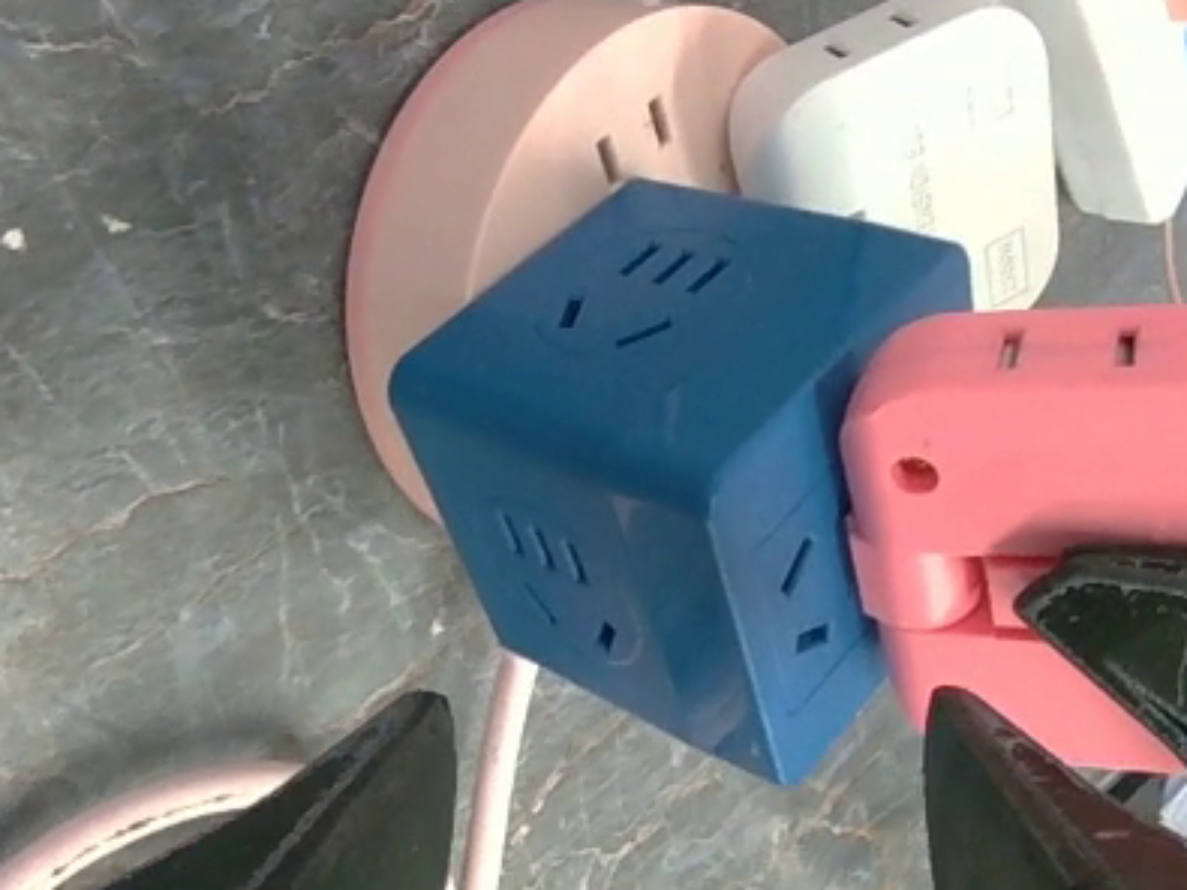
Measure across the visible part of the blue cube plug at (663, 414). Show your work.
Real size: about 7.5 cm
Edges: (598, 696), (714, 195)
Apparent size = sqrt((714 - 598)^2 + (696 - 195)^2) = 514 px
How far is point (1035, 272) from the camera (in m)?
0.249
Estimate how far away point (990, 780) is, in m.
0.112
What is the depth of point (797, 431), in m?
0.156
